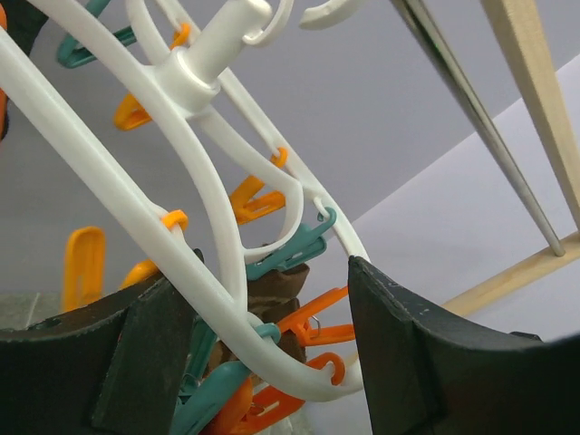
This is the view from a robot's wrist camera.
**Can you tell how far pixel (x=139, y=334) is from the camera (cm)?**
8.8

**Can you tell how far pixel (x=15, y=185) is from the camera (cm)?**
37.1

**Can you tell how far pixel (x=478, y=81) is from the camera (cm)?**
56.0

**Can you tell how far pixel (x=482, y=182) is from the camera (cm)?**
64.6

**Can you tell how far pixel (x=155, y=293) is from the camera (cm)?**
10.0

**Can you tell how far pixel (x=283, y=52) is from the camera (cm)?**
38.5

